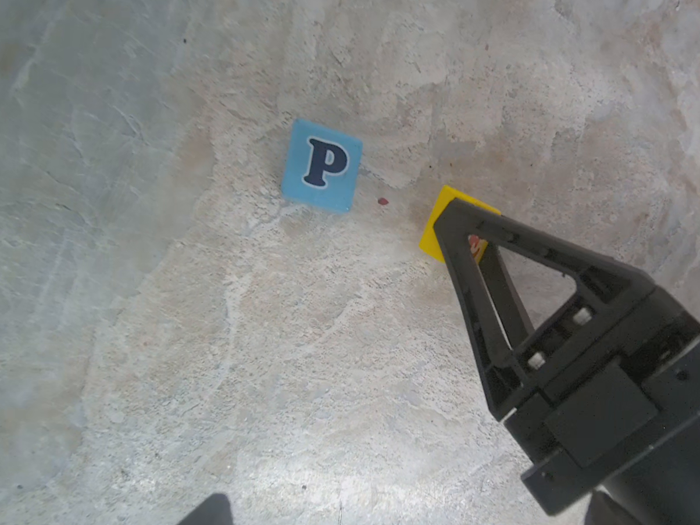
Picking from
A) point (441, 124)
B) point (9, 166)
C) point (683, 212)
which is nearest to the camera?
point (9, 166)

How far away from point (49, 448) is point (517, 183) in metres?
0.233

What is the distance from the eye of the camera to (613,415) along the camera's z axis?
0.098 metres

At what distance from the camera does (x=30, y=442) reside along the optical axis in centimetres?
16.8

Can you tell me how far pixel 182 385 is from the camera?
0.177 m

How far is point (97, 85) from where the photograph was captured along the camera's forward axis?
0.163m

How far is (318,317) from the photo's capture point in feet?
0.606

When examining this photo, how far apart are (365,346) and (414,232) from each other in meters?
0.057

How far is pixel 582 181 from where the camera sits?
0.677ft

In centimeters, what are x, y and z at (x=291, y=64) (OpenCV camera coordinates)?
(-2.3, -7.7, 17.4)

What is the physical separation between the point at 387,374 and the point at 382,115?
116 mm

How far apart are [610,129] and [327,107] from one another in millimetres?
160

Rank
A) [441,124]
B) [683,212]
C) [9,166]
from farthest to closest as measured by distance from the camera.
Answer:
[683,212] > [441,124] > [9,166]

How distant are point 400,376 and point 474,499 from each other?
0.087 meters

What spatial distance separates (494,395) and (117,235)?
0.152 metres

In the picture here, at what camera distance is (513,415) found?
116mm

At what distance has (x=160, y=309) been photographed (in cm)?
17.3

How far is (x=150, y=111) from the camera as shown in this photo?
0.546 feet

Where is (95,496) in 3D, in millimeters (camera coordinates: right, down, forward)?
(-102, 90, 174)

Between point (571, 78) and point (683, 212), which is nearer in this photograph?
point (571, 78)

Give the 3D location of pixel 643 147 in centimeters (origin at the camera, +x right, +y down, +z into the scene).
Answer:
(17.6, -6.4, 21.1)

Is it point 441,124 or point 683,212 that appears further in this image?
point 683,212

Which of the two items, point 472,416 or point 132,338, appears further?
point 472,416
